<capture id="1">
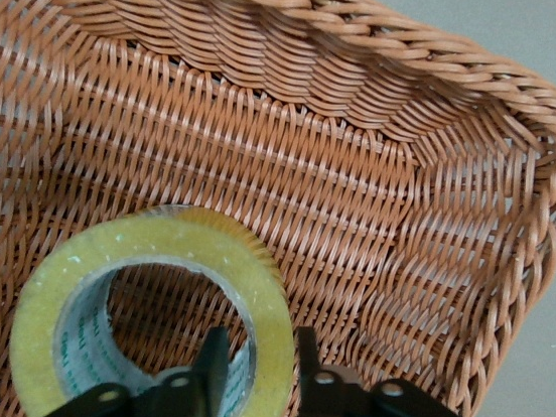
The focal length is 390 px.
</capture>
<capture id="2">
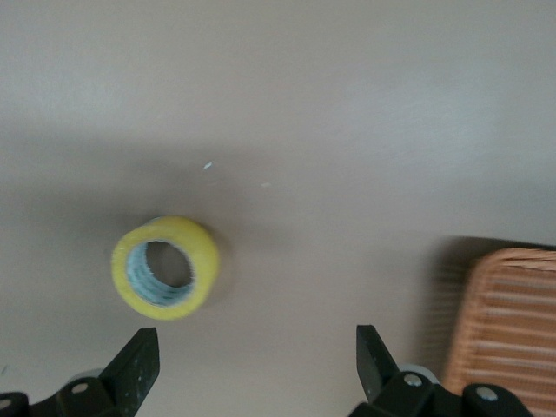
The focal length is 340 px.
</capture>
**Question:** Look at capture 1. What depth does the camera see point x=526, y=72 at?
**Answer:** 12.9 cm

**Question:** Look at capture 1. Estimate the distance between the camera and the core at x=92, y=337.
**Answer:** 18.6 cm

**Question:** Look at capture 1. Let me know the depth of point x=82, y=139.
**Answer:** 19.0 cm

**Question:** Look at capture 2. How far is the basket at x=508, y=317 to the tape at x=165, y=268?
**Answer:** 41.1 cm

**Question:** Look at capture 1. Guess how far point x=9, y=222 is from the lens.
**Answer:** 18.6 cm

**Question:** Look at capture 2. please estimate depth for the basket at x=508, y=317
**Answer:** 39.4 cm

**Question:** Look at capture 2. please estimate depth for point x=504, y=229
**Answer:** 38.2 cm

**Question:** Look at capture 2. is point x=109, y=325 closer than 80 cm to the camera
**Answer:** Yes

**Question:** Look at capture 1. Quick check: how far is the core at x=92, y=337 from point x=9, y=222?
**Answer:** 6.7 cm

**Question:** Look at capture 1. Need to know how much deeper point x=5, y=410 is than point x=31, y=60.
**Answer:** 4.2 cm

